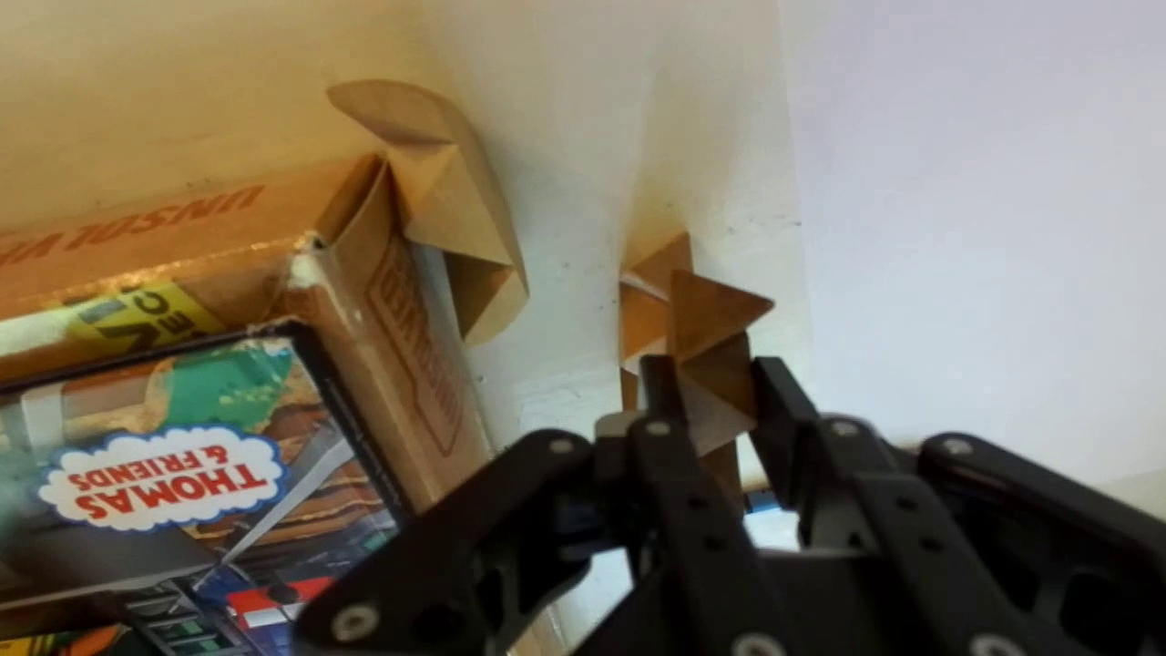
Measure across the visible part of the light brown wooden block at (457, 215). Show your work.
Actual size ≈ 6.6 cm
Opposite edges: (382, 80), (514, 317)
Apparent size = √((514 - 382)² + (317 - 80)²) = 271 px
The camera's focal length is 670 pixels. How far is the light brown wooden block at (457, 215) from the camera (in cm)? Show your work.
Distance = focal length · actual size / apparent size = 670 · 6.6 / 271 = 16.3 cm
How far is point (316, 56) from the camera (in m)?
0.16
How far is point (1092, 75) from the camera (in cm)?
17.5
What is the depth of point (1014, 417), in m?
0.25
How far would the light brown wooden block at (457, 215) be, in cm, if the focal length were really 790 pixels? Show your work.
Distance = focal length · actual size / apparent size = 790 · 6.6 / 271 = 19.2 cm
